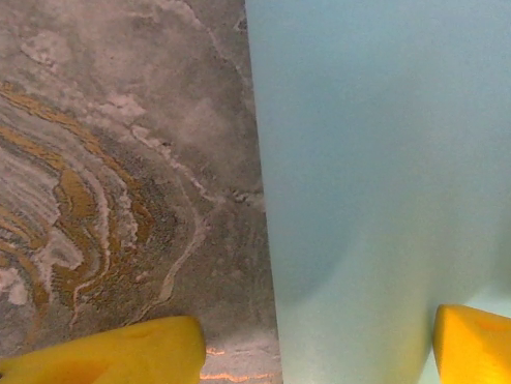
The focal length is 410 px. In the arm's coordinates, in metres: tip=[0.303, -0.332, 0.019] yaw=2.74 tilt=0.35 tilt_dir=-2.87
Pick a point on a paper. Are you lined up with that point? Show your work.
Paper: pixel (423, 135)
Spot straight below the gripper: (308, 325)
Error right in the image ≈ 0.026 m
Error up in the image ≈ 0.044 m
Image right, in the arm's axes = (cos(yaw), sin(yaw)) = (cos(2.74), sin(2.74)) = (-0.920, 0.391)
Image up, in the arm's axes = (-sin(yaw), cos(yaw)) = (-0.391, -0.920)
Move = error right * image right + error up * image up = 0.026 * (-0.920, 0.391) + 0.044 * (-0.391, -0.920) = (-0.041, -0.030) m
Goal = tip + move = (0.303, -0.332) + (-0.041, -0.030) = (0.262, -0.362) m
Length of the move = sqrt((-0.041)^2 + (-0.030)^2) = 0.051 m
Lined up (within 0.02 m)? 0.051 >= 0.02, so no
